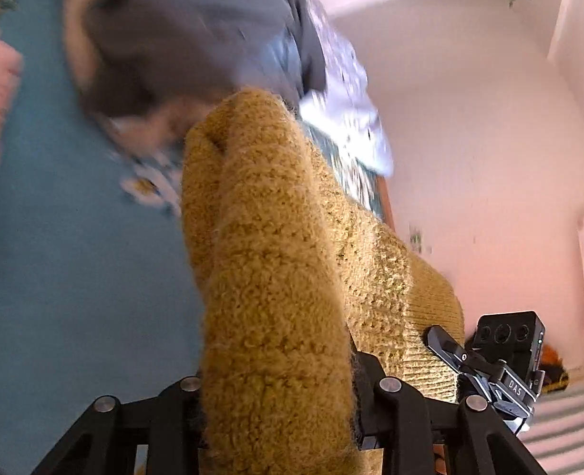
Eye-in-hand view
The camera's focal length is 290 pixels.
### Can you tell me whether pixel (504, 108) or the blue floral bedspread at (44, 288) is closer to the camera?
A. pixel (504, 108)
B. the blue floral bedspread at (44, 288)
B

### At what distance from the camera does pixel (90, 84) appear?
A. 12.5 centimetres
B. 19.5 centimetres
B

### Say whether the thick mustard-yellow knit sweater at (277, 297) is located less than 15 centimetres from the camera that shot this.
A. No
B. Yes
B

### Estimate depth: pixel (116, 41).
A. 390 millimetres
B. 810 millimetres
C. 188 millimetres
C

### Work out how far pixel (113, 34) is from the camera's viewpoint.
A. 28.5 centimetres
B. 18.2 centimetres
B

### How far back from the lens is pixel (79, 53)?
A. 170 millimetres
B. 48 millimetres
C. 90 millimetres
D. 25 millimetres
A

